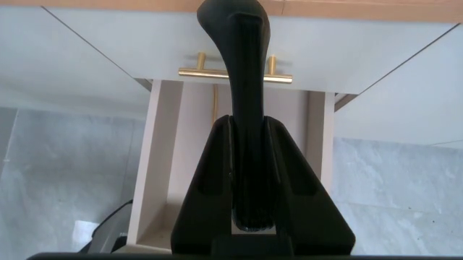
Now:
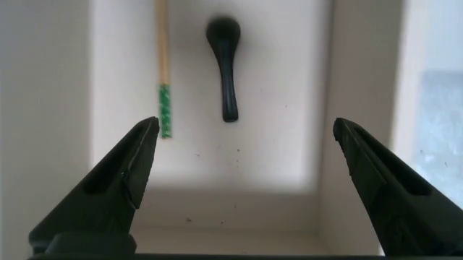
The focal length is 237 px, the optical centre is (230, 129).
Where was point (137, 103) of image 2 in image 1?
[195, 155]
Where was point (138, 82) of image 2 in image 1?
[197, 143]
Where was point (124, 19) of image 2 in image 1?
[193, 110]
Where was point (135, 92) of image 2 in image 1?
[195, 149]
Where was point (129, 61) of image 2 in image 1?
[193, 132]
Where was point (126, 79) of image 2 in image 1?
[190, 141]
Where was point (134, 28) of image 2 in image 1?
[198, 114]
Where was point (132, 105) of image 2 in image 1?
[192, 156]
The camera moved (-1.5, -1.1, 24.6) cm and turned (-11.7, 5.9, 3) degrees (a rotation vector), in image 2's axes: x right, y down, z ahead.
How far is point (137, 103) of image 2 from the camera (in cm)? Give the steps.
Same point in image 1: (195, 155)
Lens distortion: small
With the camera's turn undone = (195, 155) rotated by (11.7, -5.9, -3) degrees = (170, 109)
Disparity in x = 170 − 137 = 33 px
Pixels from centre = 170 − 230 = -60 px
Depth = (focal length × move right − pixels from centre × move ahead) / disparity = (237 × (-1.5) − (-60) × 24.6) / 33 = (-355.5 − (-1476)) / 33 = 1120.5 / 33 = 34.0 cm
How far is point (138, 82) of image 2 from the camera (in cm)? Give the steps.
Same point in image 1: (197, 143)
Lens distortion: small
With the camera's turn undone = (197, 143) rotated by (11.7, -5.9, -3) degrees = (171, 97)
Disparity in x = 171 − 138 = 33 px
Pixels from centre = 171 − 230 = -59 px
Depth = (focal length × move right − pixels from centre × move ahead) / disparity = (237 × (-1.5) − (-59) × 24.6) / 33 = (-355.5 − (-1451.4)) / 33 = 1095.9 / 33 = 33.2 cm
